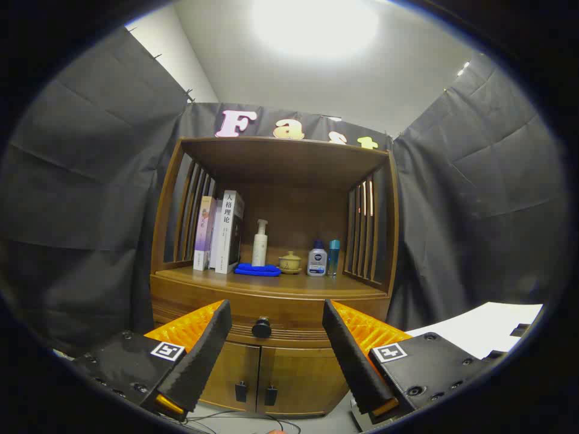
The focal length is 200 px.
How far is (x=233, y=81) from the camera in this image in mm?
1903

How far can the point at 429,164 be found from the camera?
1.116 meters

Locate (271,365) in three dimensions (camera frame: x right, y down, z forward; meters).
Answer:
(-0.036, 0.373, 0.311)

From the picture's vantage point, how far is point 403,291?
0.998m

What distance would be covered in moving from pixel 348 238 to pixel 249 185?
1.491 ft

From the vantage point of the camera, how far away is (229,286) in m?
0.380

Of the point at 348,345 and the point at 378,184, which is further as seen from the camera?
the point at 378,184

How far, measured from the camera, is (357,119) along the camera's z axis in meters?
2.314

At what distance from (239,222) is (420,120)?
1.691 meters

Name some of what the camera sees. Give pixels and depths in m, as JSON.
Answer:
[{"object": "round dark knob", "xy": [261, 328], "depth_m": 0.303}, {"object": "white pump bottle", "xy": [259, 243], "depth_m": 0.627}, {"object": "countertop stand books", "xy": [224, 233], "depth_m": 0.534}, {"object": "blue cloth", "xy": [257, 269], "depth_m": 0.555}, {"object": "small lidded pot", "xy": [290, 262], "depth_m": 0.624}, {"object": "wooden cabinet", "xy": [272, 289], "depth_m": 0.396}]

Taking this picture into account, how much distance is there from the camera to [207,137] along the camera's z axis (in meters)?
0.434

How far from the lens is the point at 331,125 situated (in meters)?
1.484

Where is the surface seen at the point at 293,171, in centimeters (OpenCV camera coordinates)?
(1.3, -16.9, 62.3)

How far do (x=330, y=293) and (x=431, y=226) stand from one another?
100.2cm

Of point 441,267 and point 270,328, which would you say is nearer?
point 270,328

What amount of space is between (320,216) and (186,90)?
5.493ft

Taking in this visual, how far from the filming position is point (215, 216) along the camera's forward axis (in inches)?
22.59

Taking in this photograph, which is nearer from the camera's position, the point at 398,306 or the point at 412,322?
the point at 412,322
